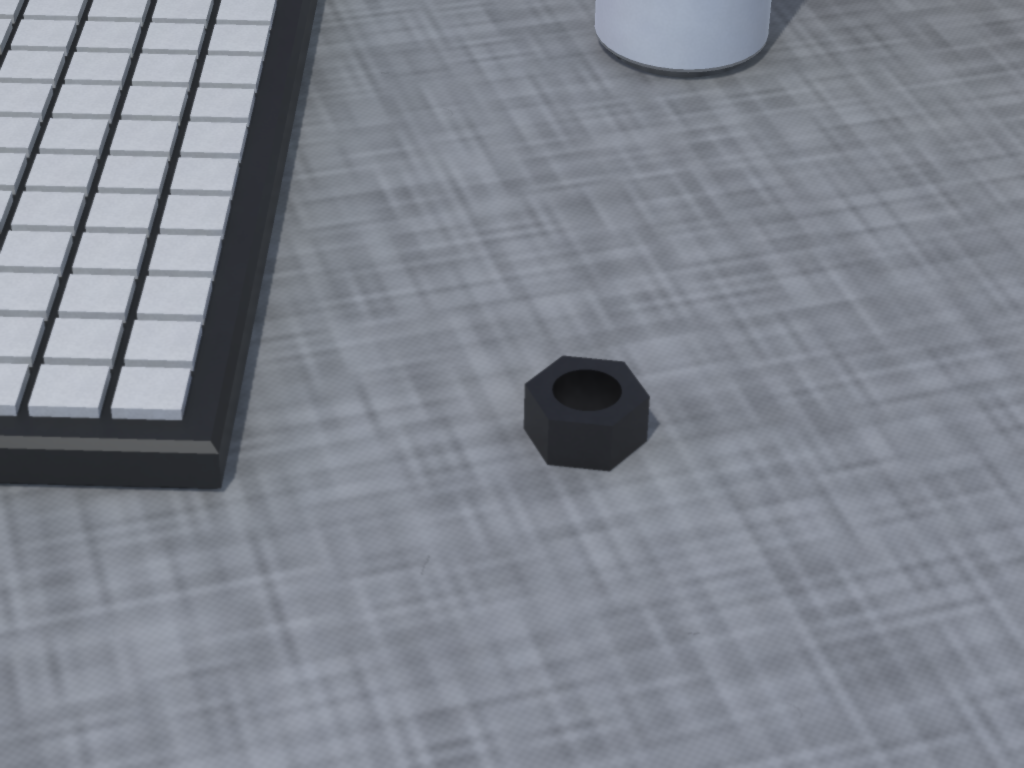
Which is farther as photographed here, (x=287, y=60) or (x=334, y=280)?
(x=287, y=60)

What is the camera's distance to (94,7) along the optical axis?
2.230ft

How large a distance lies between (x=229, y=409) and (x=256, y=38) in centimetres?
17.0

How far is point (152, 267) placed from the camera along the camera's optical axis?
0.569m

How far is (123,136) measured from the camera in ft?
2.033

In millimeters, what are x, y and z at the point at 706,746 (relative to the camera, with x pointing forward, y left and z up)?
(463, -39, -73)

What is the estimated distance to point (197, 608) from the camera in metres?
0.493

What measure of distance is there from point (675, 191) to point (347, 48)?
0.409 ft

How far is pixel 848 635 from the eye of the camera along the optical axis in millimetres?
490

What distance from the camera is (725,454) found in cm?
54.0

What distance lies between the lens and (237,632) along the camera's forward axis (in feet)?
1.600

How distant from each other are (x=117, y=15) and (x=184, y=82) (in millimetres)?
46

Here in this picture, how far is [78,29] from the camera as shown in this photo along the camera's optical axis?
67.5cm

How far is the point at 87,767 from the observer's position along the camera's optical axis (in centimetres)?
45.5

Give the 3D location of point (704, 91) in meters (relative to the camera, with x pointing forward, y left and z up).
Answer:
(0.679, -0.057, 0.087)

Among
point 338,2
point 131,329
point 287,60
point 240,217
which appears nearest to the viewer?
point 131,329

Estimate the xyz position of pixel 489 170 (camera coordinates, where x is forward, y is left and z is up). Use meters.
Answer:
(0.641, 0.006, 0.060)

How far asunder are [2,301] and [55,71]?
11.5cm

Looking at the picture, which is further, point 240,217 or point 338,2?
point 338,2

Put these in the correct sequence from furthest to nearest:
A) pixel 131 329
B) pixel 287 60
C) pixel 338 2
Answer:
pixel 338 2
pixel 287 60
pixel 131 329

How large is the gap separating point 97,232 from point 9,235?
2.2 centimetres

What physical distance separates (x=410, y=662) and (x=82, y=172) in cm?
19.2
